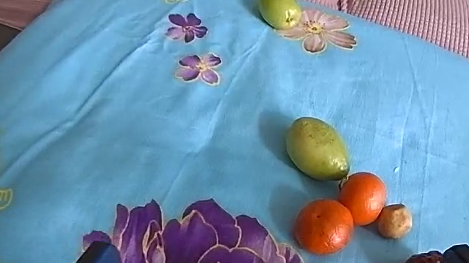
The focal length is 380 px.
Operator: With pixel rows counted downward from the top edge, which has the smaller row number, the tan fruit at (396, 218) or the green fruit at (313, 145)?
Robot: the green fruit
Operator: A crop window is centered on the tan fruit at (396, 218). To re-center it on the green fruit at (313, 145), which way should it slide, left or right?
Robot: left
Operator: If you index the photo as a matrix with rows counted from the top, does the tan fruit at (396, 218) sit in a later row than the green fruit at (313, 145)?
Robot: yes
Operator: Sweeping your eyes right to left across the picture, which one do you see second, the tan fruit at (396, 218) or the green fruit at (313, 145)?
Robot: the green fruit
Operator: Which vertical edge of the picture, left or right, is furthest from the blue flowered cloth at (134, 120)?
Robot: right
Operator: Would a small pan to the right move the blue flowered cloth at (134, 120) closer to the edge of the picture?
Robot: yes
